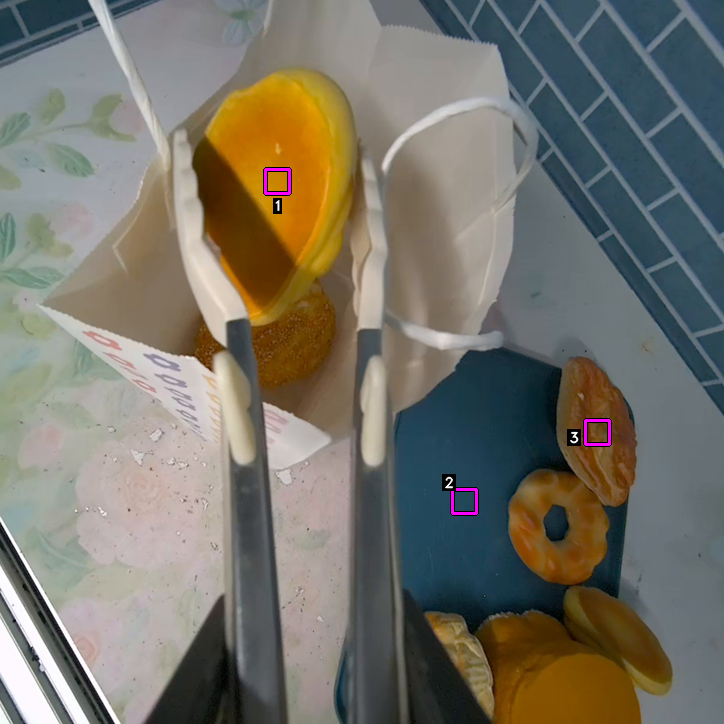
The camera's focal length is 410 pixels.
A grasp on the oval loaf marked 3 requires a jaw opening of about 77 mm.
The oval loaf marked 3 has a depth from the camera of 408 mm.
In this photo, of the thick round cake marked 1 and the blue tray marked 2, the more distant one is the blue tray.
